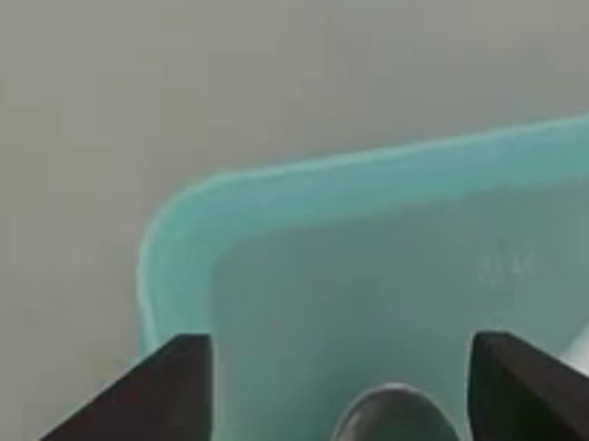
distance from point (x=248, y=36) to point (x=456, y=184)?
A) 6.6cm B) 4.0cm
A
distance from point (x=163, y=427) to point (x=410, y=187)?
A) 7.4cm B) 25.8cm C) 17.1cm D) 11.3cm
C
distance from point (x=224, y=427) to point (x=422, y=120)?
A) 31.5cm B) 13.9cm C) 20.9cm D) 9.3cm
D
